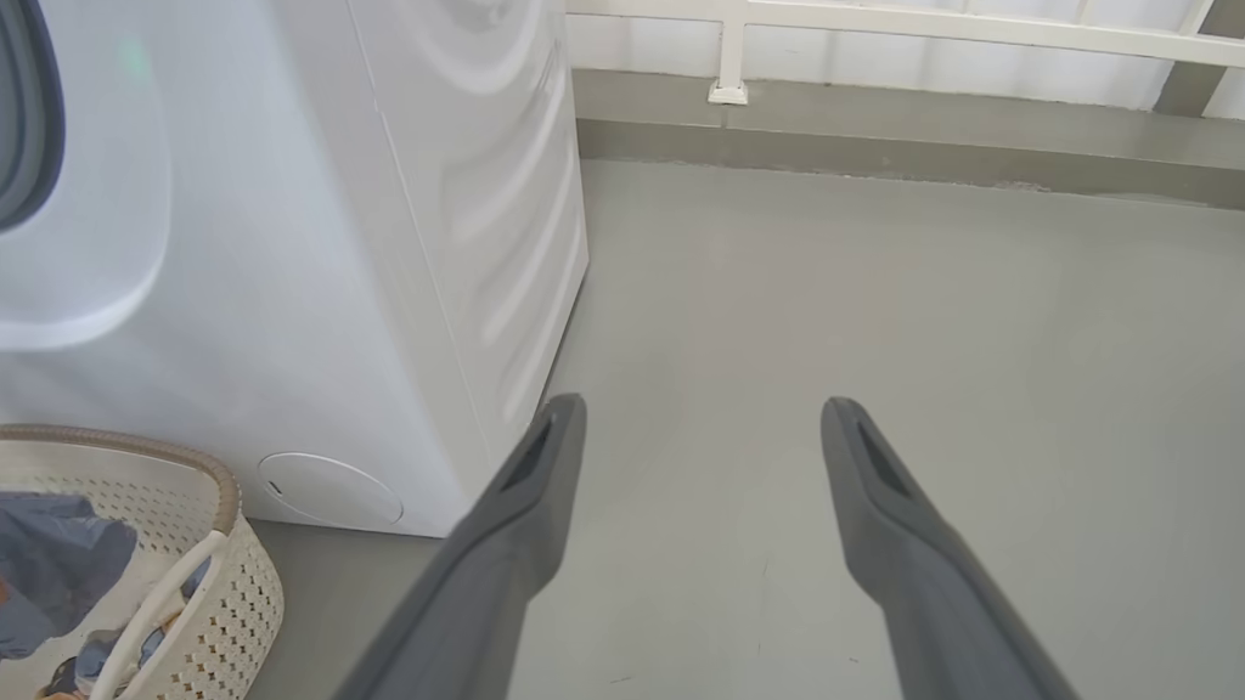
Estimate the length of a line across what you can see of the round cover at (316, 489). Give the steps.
Real span ≈ 10.5 cm
Endpoints: (256, 469), (401, 517)
Apparent span = √((401 − 256)² + (517 − 469)²) = 153 px
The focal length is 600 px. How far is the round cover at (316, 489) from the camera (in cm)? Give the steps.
Distance from the camera = focal length × real span ÷ apparent span = 600 × 10.5 ÷ 153 = 41.2 cm
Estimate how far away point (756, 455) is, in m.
0.547
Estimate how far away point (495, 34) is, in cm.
40.2
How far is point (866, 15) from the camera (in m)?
0.906
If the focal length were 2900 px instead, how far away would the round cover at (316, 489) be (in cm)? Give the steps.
Distance from the camera = focal length × real span ÷ apparent span = 2900 × 10.5 ÷ 153 = 199.0 cm
